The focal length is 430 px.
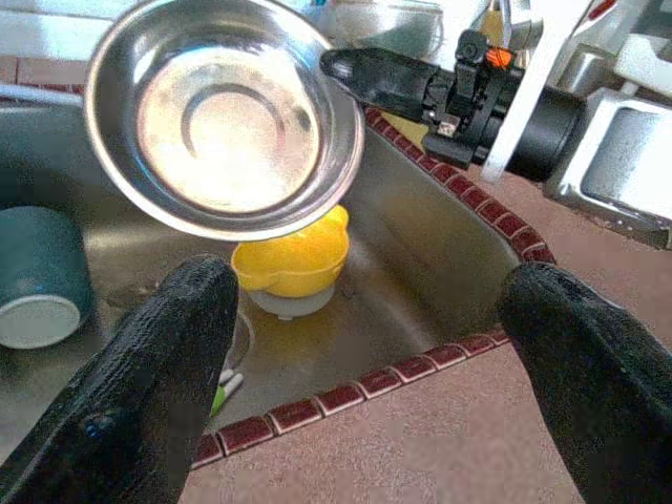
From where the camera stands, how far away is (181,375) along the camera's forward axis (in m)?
0.069

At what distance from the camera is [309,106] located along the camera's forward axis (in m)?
0.263

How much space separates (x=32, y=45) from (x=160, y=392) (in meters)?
0.443

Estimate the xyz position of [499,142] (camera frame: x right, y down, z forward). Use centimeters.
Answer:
(7.7, -5.2, 20.7)

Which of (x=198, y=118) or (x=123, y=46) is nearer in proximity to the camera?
(x=123, y=46)

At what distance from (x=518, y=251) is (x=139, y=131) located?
10.23 inches

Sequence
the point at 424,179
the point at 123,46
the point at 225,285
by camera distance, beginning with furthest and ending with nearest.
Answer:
the point at 424,179 > the point at 123,46 > the point at 225,285

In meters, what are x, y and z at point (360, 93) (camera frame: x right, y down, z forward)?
(0.011, -0.087, 0.237)

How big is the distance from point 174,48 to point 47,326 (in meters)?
0.227

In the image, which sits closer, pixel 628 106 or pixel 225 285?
pixel 225 285

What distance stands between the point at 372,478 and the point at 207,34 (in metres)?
0.239

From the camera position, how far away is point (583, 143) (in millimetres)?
200

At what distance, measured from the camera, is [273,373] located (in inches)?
14.46

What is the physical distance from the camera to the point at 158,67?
237mm

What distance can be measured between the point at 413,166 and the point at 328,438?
11.10 inches

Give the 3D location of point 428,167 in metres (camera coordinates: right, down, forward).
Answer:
(0.078, -0.072, 0.375)

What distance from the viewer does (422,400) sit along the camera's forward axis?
0.581 ft

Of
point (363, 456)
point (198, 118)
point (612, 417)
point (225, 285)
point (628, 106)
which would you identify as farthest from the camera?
point (198, 118)

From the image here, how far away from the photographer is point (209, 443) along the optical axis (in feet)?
0.489

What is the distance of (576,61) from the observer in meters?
0.662

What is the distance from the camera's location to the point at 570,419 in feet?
0.245

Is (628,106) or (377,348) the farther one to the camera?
(377,348)

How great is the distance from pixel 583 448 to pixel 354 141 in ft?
0.678
